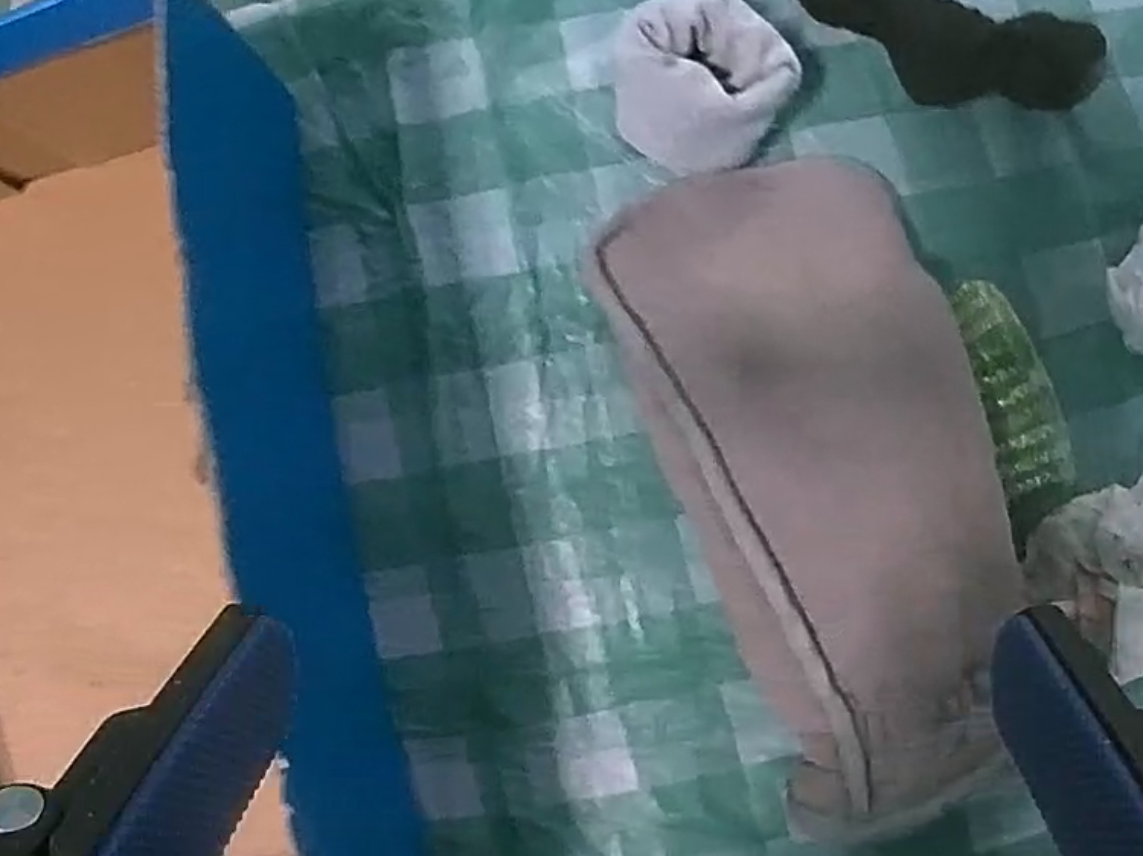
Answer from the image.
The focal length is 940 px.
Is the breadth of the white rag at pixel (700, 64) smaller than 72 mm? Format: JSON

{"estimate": true}

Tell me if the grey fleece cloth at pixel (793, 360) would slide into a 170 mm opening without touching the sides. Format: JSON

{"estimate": true}

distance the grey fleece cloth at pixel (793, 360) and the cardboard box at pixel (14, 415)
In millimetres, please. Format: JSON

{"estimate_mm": 294}

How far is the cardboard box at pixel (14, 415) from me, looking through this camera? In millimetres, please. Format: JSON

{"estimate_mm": 308}

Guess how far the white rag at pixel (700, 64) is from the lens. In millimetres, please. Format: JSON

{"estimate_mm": 296}

